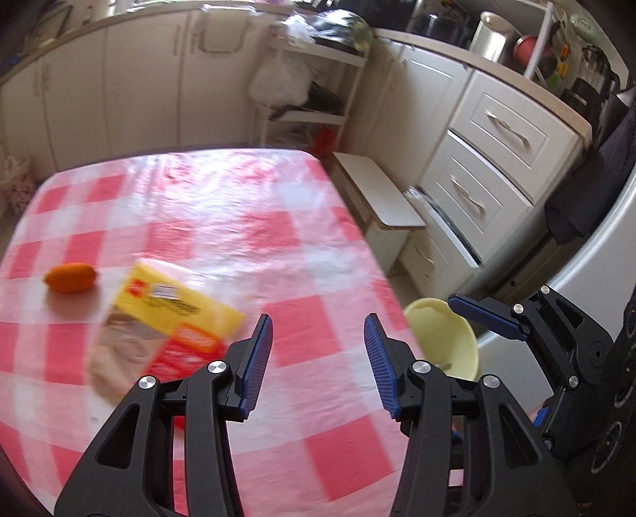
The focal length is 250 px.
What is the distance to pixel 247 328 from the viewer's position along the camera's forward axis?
7.14 inches

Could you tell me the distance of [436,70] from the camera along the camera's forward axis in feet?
1.691

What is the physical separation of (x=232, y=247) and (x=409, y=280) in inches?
29.93

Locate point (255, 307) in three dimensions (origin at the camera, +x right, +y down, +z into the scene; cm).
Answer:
(-5.0, 4.0, 19.5)

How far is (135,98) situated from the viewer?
25.20 inches

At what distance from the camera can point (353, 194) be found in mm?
759

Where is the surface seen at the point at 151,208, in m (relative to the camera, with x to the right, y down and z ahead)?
(-0.189, -0.057, 0.230)

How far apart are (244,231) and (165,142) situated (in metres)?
1.018

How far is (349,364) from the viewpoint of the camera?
0.181m

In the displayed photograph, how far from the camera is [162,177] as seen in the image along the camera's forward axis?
0.266m

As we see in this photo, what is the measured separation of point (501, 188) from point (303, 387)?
60.7 centimetres

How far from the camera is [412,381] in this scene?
0.073 meters

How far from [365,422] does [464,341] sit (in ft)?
1.416

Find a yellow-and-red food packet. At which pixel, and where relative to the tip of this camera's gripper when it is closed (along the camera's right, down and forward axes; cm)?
[167,318], offset (-11.0, 1.0, 2.3)

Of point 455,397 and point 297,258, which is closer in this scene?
point 455,397

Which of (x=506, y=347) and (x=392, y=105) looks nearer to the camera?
(x=506, y=347)

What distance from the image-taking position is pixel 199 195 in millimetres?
262

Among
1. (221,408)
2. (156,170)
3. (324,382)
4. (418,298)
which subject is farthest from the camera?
(418,298)

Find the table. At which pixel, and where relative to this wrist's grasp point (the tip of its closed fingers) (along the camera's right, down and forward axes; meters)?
[223,199], offset (-0.109, -0.104, 0.136)
